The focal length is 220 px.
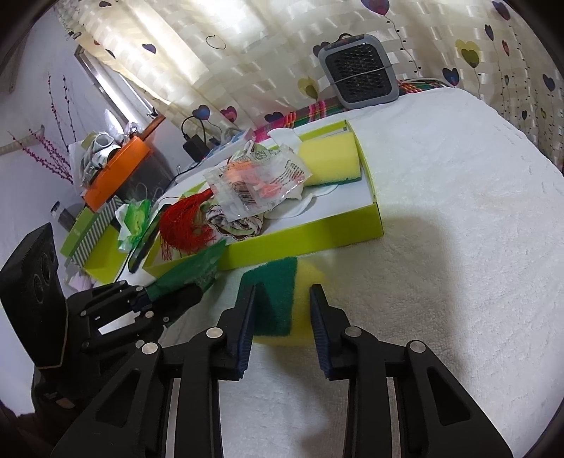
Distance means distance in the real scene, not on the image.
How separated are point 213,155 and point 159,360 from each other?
0.511 m

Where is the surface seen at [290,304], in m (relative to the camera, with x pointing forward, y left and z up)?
(0.109, -0.005, -0.035)

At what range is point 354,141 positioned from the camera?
18.6 centimetres

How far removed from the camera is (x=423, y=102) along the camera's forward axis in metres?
0.224

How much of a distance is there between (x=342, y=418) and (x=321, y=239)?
123 mm

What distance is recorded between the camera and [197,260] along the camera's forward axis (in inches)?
6.46

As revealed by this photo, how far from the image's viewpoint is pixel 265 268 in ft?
0.434

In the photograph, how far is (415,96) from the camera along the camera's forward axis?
0.246 meters

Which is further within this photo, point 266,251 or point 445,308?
point 266,251

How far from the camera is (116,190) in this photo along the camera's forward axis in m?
0.474

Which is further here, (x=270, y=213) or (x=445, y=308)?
(x=270, y=213)

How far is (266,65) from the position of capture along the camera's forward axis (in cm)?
38.7

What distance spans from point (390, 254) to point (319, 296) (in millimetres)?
68

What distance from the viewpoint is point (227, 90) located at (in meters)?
0.433

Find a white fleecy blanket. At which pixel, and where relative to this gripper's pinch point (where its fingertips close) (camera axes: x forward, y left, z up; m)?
(458, 218), offset (-0.008, -0.132, 0.050)

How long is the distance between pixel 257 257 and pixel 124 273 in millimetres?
381

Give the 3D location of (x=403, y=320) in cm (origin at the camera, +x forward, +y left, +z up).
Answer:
(10.7, -7.3, -5.0)

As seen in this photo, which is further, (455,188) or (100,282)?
(100,282)
